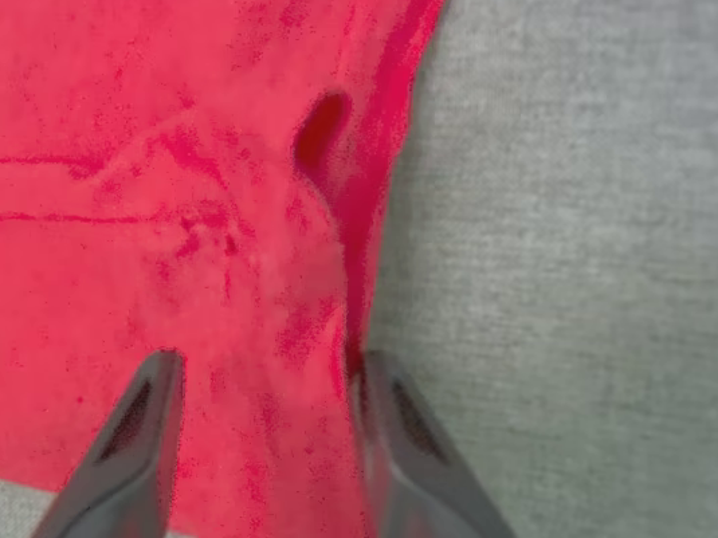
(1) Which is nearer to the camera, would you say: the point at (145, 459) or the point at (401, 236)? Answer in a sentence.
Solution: The point at (145, 459) is nearer the lens.
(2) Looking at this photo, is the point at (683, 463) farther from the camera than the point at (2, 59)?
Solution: no
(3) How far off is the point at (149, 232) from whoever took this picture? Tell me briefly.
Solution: Estimated at 0.135 m.
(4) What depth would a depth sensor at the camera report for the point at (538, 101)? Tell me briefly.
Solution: 0.129 m.
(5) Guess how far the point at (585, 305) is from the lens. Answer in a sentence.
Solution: The point at (585, 305) sits about 0.125 m away.
